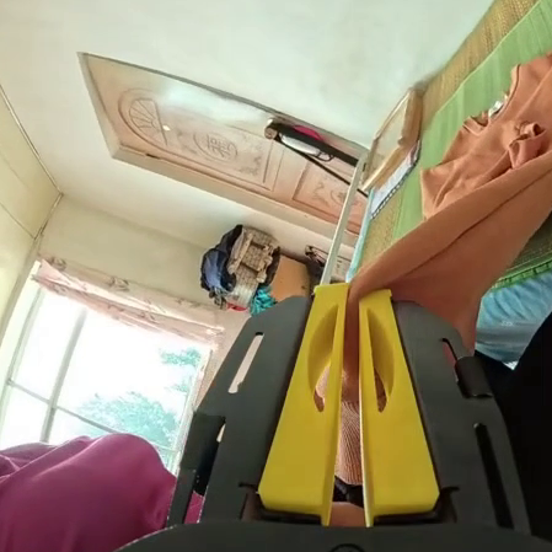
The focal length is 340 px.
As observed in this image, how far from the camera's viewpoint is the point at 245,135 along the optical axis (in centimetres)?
209.6

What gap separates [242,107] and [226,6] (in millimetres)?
639

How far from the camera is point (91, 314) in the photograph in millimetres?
3834

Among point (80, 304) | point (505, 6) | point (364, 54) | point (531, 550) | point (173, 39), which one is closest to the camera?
point (531, 550)

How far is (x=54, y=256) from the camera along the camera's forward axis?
3.560m

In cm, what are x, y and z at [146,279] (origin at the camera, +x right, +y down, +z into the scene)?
(-141.4, 2.6, 367.8)

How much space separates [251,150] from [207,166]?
0.546m

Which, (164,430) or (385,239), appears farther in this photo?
(164,430)

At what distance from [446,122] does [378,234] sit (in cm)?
49.4

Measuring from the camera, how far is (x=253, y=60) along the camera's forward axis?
4.911 feet

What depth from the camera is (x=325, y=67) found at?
1.395 metres

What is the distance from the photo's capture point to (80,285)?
3.513 metres

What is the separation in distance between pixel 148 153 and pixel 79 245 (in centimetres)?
164.2

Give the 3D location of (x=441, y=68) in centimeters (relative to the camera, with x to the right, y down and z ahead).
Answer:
(63.4, -86.9, 115.4)

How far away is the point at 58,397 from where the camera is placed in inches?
139.41

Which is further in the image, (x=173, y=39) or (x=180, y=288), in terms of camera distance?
(x=180, y=288)

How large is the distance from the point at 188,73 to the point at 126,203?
2103mm

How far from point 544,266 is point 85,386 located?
4363 millimetres

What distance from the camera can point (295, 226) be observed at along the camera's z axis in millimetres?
2856

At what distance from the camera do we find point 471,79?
0.859m

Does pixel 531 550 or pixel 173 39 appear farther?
pixel 173 39

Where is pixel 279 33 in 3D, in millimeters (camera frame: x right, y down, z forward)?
(-30, -1049, 1307)

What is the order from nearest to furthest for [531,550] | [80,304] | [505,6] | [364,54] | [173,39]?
[531,550], [505,6], [364,54], [173,39], [80,304]
